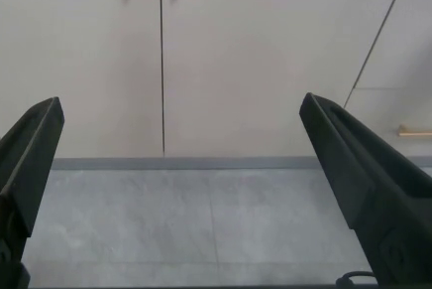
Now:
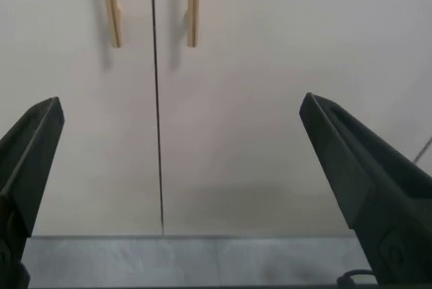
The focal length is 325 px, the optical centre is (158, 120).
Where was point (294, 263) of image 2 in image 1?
[270, 187]
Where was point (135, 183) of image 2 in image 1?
[143, 100]
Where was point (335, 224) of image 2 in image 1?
[301, 149]
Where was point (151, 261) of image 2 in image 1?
[153, 185]
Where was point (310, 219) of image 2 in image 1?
[280, 143]
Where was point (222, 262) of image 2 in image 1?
[211, 186]
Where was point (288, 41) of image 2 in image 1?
out of view
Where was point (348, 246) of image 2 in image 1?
[315, 175]
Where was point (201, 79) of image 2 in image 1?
[191, 7]
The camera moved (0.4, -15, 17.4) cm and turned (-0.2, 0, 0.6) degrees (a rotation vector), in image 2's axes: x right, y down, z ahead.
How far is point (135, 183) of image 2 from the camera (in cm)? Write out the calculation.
In image 1: (143, 100)
Lens distortion: small
Without the rotation = (143, 100) rotated by (0.2, 0, -0.6) degrees = (143, 99)
Shift in y = 99 - 183 = -84 px
Pixels from centre = 99 - 120 = -21 px
Depth = (focal length * move down - pixels from centre * move ahead) / shift = (325 * (-15) - (-21) * 17.4) / (-84) = (-4875 - (-365.4)) / (-84) = -4509.6 / (-84) = 53.7 cm
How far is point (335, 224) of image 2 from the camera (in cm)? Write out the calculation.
In image 1: (301, 149)
Lens distortion: small
Without the rotation = (301, 149) rotated by (0.2, 0, -0.6) degrees = (301, 146)
Shift in y = 146 - 224 = -78 px
Pixels from centre = 146 - 120 = 26 px
Depth = (focal length * move down - pixels from centre * move ahead) / shift = (325 * (-15) - 26 * 17.4) / (-78) = (-4875 - 452.4) / (-78) = -5327.4 / (-78) = 68.3 cm
